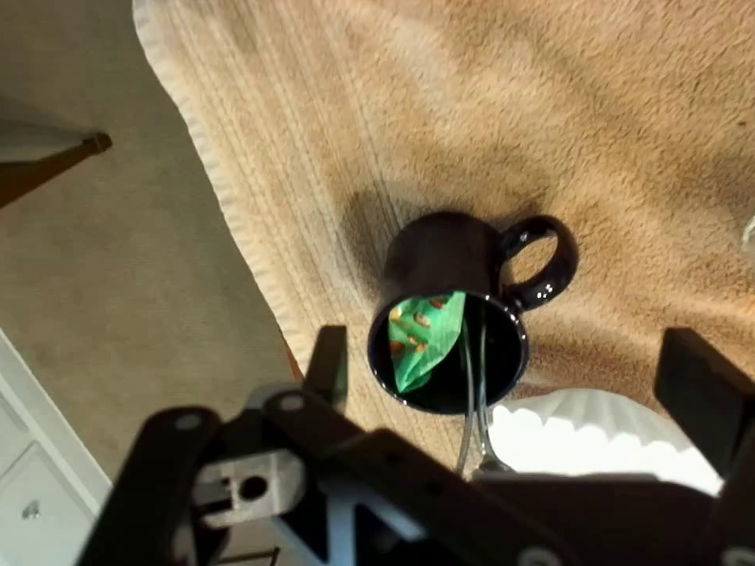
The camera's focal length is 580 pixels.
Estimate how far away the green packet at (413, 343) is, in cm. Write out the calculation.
True size ≈ 3.7 cm
Opposite edges: (390, 347), (457, 338)
Size in the image = √((457 − 390)² + (347 − 338)²) = 68 px
Distance = focal length × true size ÷ size in the image = 580 × 3.7 ÷ 68 = 31.6 cm
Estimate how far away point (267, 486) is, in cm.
11.5
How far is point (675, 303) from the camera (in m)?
0.371
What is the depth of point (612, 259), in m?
0.360
